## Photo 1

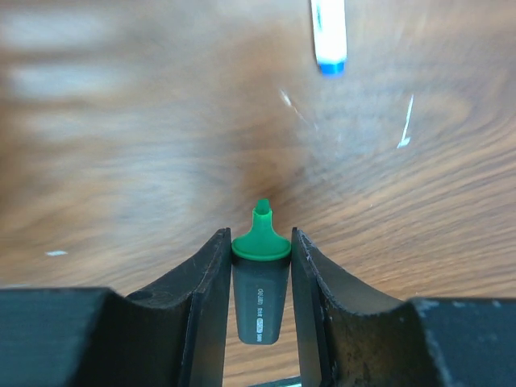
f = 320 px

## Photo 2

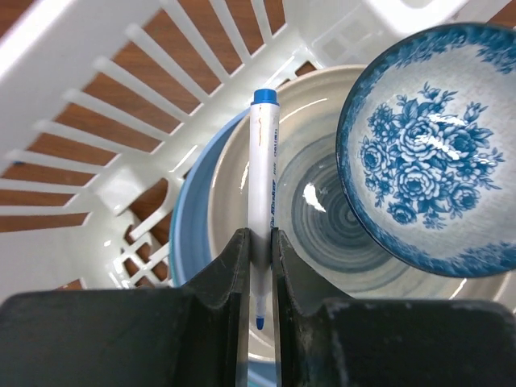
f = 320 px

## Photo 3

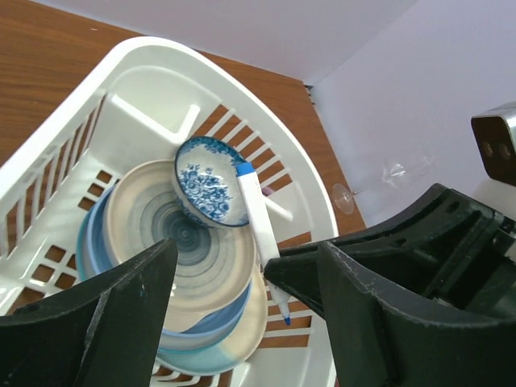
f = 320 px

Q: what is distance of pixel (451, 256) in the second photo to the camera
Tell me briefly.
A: Estimated at 15.8cm.
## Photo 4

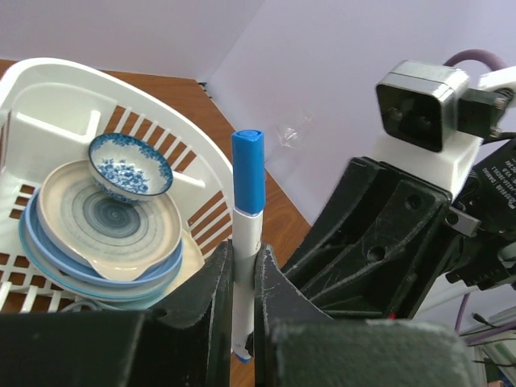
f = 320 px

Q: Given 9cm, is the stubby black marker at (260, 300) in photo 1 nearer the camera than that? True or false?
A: False.
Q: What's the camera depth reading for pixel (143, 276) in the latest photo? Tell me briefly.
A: It's 38.4cm away.
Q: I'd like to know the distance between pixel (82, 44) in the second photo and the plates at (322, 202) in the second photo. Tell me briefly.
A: They're about 15.3cm apart.
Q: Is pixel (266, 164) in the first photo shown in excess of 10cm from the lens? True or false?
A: True.
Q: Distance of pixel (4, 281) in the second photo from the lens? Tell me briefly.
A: Approximately 20.4cm.
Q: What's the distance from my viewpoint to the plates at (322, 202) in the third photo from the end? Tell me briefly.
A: Its depth is about 20.6cm.
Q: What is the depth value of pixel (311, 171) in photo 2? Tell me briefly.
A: 20.6cm, roughly.
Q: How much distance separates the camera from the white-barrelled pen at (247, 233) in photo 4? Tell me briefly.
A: 12.6cm from the camera.
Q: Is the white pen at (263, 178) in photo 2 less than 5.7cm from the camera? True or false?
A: False.
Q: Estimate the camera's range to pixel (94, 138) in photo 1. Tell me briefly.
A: Looks like 15.9cm.
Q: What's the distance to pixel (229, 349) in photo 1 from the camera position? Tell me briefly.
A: That's 23.4cm.
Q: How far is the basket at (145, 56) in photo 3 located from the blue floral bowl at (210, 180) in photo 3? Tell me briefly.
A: Just about 16.1cm.
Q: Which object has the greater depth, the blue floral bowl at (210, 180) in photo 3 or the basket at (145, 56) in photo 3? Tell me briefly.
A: That's the blue floral bowl.
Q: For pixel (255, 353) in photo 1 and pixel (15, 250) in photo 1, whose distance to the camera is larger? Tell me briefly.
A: Pixel (255, 353) in photo 1 lies farther out.
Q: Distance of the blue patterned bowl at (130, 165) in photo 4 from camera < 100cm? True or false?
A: True.
